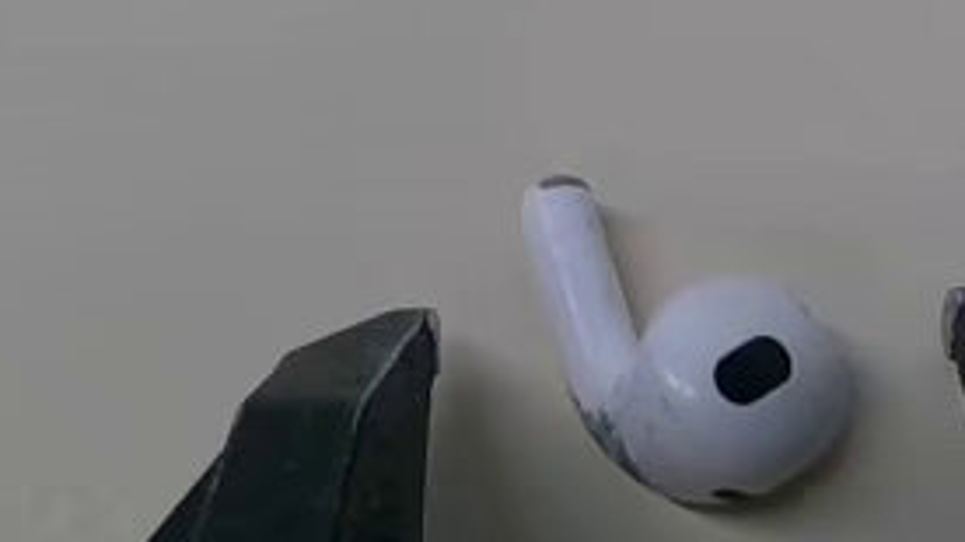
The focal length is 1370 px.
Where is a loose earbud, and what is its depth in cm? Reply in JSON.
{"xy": [687, 368], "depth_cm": 10.0}
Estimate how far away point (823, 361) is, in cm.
10.0
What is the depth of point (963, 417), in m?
0.101
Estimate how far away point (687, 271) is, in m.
0.109
